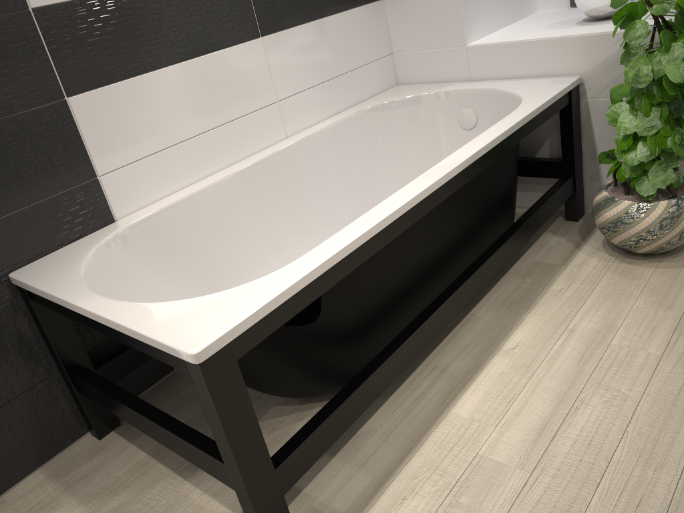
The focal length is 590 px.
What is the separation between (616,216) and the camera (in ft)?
7.70

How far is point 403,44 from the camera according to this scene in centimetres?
314

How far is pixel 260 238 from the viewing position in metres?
2.50

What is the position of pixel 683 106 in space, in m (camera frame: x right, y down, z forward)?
(1.26, -0.48, 2.19)

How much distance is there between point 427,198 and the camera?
1.84m

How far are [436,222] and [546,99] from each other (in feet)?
2.54

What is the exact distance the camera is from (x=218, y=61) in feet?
7.79

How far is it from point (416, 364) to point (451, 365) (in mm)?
127

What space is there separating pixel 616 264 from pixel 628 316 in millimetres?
377

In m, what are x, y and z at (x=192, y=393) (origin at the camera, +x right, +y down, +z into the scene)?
(-0.57, 0.59, 2.24)

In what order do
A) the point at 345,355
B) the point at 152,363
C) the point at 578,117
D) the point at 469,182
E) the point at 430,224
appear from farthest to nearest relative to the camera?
the point at 578,117
the point at 152,363
the point at 469,182
the point at 430,224
the point at 345,355

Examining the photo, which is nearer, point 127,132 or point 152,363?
point 127,132

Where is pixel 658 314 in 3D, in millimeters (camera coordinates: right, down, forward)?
(1115, 275, 2088)

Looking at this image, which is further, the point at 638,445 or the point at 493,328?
the point at 493,328

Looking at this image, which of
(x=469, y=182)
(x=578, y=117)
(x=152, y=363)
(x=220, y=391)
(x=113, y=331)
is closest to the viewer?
(x=220, y=391)

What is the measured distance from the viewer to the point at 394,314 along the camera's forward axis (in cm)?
197

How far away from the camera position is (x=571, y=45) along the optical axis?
260cm

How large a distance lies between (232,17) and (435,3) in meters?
1.08

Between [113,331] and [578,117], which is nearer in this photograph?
[113,331]

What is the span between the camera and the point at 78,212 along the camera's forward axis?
2.02 metres

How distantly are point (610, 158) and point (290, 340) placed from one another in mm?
1663

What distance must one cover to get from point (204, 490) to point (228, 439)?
0.57 metres

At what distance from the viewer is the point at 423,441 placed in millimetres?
1783
